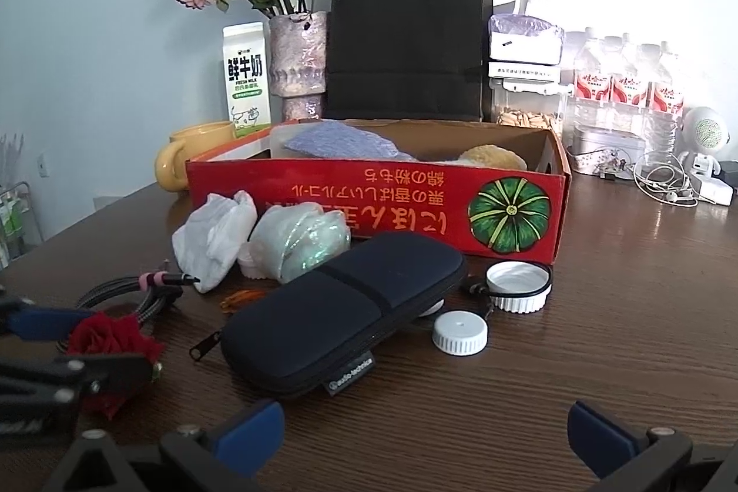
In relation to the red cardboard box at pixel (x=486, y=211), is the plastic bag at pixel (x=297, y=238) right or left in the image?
Left
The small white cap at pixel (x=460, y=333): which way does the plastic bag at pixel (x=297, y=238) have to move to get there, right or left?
Right
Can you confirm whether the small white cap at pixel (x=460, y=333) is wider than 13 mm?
Yes
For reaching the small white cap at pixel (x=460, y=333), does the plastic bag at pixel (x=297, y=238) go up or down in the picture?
Down
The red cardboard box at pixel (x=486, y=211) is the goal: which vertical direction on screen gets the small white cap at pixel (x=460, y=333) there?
Up
